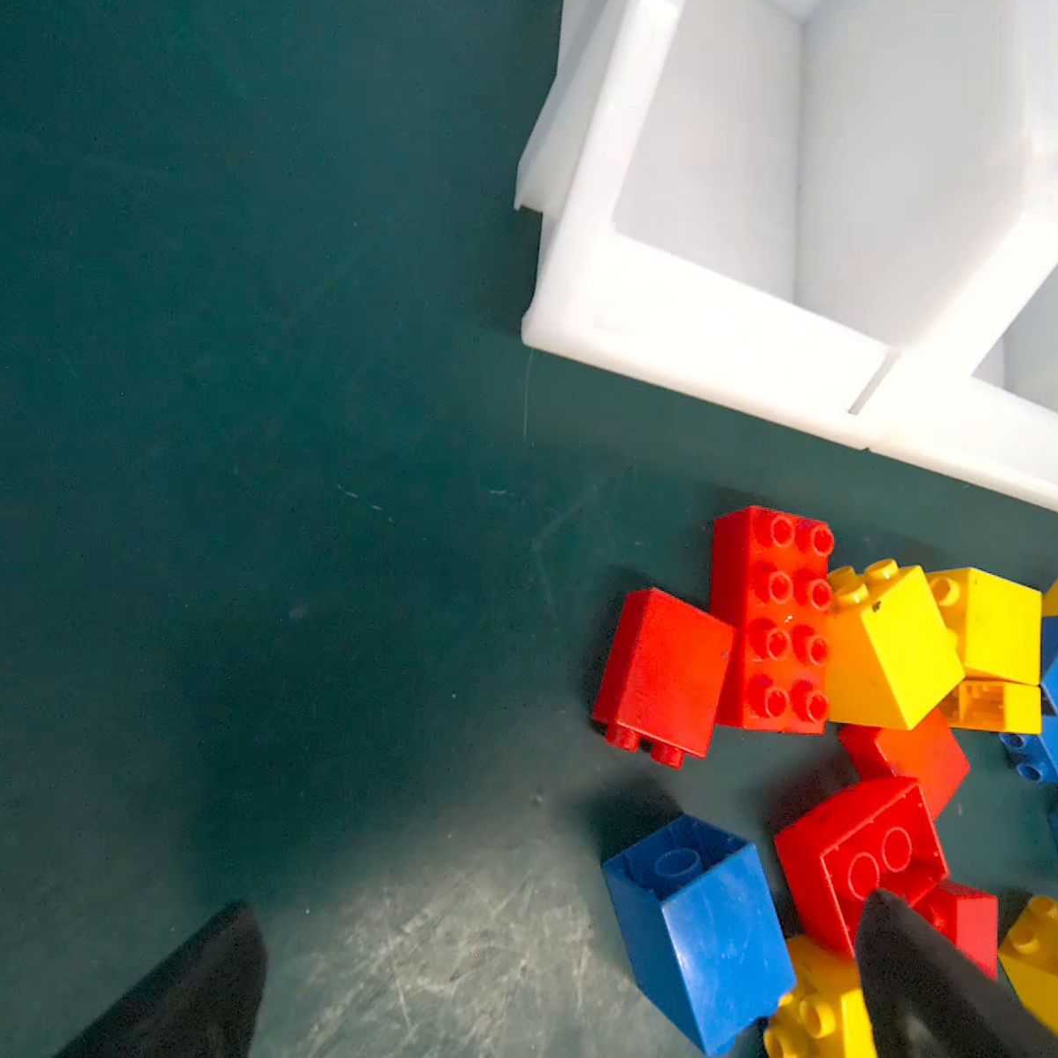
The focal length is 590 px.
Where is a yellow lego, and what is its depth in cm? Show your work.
Pixel: (892, 672)
Opposite edges: (830, 644), (953, 644)
Apparent size = 953 - 830 = 123 px
Physical size ≈ 4.0 cm
Distance = focal length × physical size / apparent size = 590 × 4.0 / 123 = 19.2 cm
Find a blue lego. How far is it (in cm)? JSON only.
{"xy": [691, 893], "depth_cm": 14.8}
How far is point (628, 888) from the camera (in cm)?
15.8
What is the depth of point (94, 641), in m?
0.130
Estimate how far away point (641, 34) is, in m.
0.112
